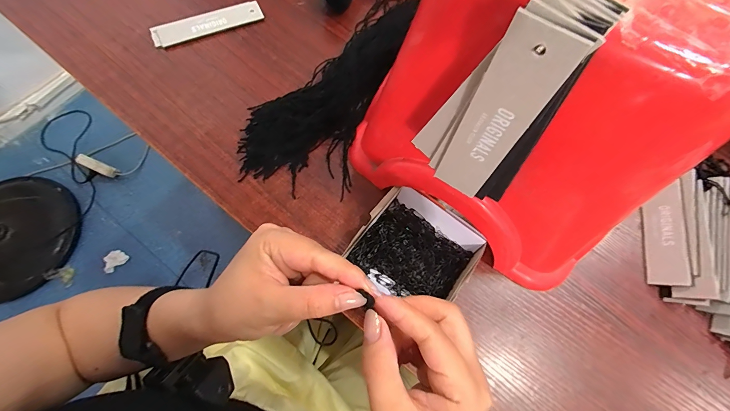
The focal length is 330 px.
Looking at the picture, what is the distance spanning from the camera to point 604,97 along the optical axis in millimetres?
166

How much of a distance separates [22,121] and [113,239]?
0.563 m

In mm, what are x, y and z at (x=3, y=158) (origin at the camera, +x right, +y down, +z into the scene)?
(-1261, -164, 1159)

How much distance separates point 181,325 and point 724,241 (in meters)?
0.480

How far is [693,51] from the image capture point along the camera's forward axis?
145 mm

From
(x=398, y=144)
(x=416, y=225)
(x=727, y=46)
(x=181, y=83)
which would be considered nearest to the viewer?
(x=727, y=46)

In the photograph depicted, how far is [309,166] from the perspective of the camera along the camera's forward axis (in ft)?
1.188

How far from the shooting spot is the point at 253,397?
38.7 centimetres

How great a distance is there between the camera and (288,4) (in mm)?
445

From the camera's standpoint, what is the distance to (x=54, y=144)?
1175mm

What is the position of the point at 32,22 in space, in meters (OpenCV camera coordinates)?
(-0.427, -0.235, 0.427)

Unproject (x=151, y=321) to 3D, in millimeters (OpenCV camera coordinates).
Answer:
(-150, 81, 233)

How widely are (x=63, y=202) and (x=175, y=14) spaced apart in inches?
40.18

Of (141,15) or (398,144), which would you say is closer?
(398,144)

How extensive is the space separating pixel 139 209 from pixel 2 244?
14.94 inches

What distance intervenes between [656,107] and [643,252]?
25.0 centimetres

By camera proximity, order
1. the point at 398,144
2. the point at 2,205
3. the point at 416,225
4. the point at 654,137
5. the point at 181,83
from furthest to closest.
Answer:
the point at 2,205 > the point at 181,83 > the point at 416,225 > the point at 398,144 > the point at 654,137

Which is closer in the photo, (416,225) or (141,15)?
(416,225)

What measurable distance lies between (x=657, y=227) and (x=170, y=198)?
1233 mm

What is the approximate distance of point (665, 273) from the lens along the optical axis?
323 mm

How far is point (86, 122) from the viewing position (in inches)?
48.64

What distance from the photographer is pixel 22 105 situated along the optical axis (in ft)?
3.743

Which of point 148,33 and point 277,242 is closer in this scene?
point 277,242
